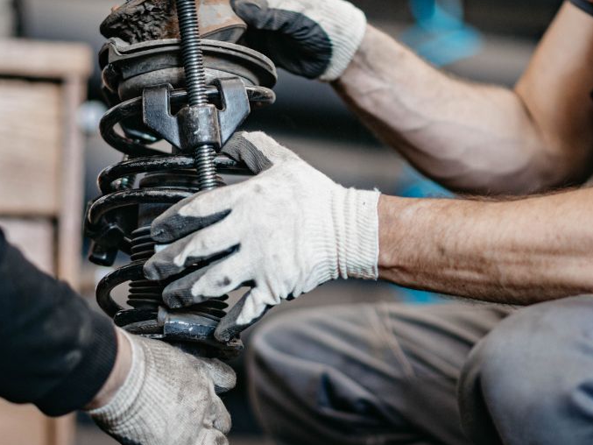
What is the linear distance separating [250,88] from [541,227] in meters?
0.35

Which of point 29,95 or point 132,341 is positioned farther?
point 29,95

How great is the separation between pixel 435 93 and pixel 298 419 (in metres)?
0.56

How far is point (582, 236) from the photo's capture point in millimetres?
1026

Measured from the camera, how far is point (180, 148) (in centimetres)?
97

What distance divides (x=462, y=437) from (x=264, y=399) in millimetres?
343

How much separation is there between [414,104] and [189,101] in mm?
618

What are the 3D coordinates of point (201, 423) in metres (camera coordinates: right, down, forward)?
(-0.10, 0.20, 0.94)

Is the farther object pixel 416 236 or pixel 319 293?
pixel 319 293

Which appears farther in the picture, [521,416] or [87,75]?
[87,75]

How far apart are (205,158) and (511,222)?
1.15 ft

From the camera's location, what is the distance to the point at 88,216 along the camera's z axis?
3.42 feet

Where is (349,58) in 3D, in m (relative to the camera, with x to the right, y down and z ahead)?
(0.08, -0.24, 1.40)

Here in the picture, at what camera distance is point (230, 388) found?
1044 millimetres

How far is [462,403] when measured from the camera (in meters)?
1.10

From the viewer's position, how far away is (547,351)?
99 cm

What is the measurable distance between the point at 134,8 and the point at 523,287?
0.53 m

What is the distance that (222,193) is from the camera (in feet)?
3.14

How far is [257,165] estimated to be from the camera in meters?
1.06

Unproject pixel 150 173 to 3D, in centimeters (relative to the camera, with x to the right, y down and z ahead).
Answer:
(-16, -5, 102)

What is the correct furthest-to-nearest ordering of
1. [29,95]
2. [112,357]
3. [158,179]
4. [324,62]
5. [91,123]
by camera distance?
[91,123] > [29,95] > [324,62] > [158,179] > [112,357]

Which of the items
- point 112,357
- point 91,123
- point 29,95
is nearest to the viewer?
point 112,357

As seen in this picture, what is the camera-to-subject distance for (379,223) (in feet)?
3.50
